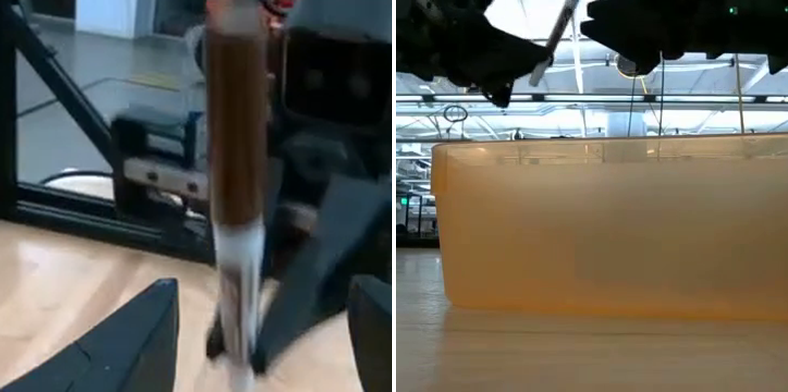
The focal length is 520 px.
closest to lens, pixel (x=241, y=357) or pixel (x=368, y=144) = pixel (x=241, y=357)
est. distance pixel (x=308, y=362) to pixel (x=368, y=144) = 11.3 inches
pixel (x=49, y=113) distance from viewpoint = 143.6 inches
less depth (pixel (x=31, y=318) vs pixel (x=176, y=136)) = pixel (x=176, y=136)
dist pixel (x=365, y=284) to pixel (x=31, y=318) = 15.9 inches
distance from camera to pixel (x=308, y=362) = 17.5 inches
